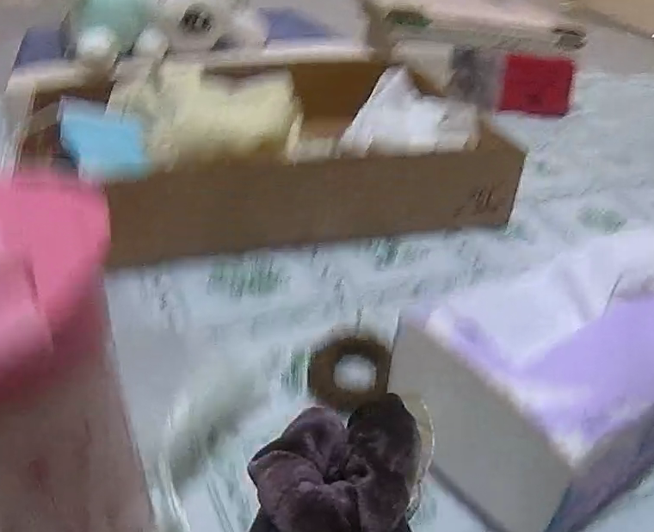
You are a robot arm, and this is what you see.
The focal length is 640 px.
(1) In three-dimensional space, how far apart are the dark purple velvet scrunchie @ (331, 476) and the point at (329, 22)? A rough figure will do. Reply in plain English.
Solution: About 972 millimeters.
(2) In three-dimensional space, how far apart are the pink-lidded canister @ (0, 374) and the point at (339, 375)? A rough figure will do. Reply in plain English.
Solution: About 194 millimeters.
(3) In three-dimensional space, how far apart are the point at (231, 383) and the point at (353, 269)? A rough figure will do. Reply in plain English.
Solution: About 124 millimeters.
